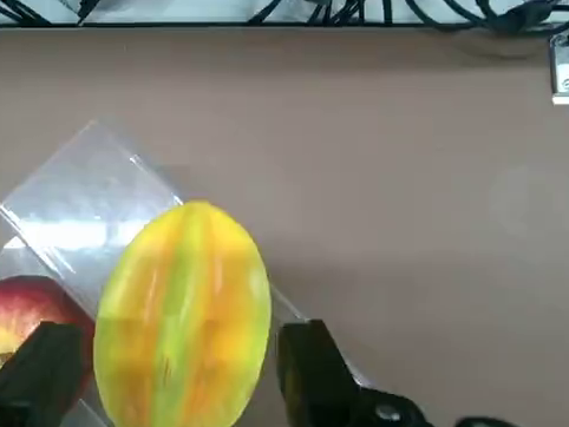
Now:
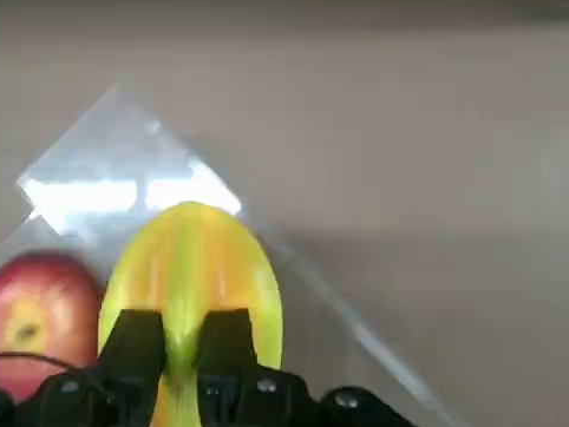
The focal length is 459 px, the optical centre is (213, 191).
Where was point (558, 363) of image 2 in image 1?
[521, 382]
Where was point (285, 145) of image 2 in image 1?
[256, 177]
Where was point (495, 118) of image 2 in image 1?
[450, 150]
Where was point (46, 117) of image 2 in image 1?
[23, 151]
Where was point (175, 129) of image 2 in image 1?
[150, 162]
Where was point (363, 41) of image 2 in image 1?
[326, 80]
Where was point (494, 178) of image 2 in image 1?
[452, 206]
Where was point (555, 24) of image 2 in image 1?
[497, 65]
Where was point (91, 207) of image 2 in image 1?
[70, 234]
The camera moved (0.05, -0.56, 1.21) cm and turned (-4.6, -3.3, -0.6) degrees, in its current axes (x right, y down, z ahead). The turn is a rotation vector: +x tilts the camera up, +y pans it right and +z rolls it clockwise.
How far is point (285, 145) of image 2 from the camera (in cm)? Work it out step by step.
Same point in image 1: (256, 177)
Lens distortion: small
With the camera's turn undone = (256, 177) rotated by (4.6, 3.3, 0.6) degrees = (284, 140)
Shift in y = 140 - 145 = -5 px, too small to triangulate
Depth by eye ≈ 37.6 cm
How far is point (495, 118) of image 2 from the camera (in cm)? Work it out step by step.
Same point in image 1: (450, 150)
Lens distortion: small
With the camera's turn undone = (450, 150) rotated by (4.6, 3.3, 0.6) degrees = (488, 113)
Shift in x = 488 - 495 = -7 px, too small to triangulate
Depth by eye ≈ 36.9 cm
